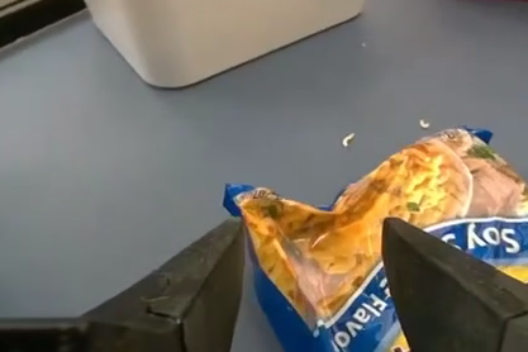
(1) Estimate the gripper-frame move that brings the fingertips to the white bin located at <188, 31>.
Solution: 5.9 cm left, 4.7 cm up, 13.5 cm forward
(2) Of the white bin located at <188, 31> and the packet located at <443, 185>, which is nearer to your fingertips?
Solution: The packet
